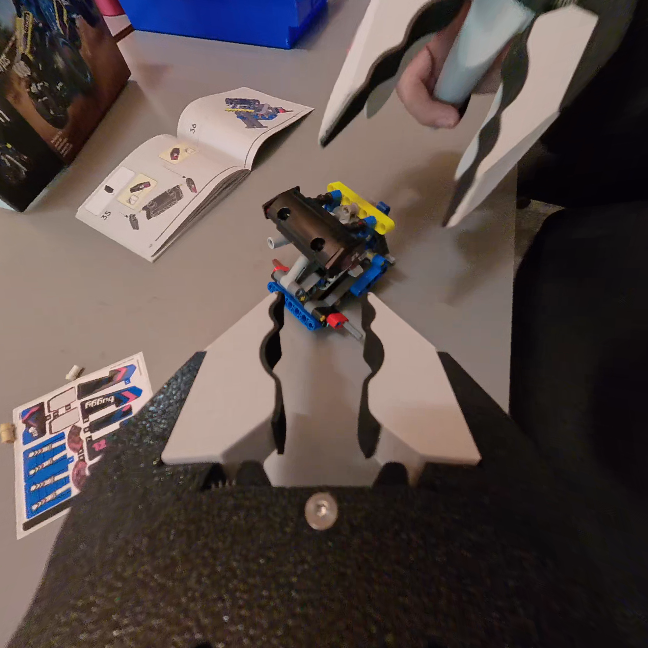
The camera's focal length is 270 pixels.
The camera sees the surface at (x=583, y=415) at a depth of 7 inches.
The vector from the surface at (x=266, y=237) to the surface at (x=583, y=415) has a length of 10 inches.
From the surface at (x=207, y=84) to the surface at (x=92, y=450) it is 17 inches.
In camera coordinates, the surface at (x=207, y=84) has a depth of 14 inches.
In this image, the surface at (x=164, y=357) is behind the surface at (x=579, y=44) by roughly 3 inches.
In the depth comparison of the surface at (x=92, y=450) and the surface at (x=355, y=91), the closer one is the surface at (x=355, y=91).
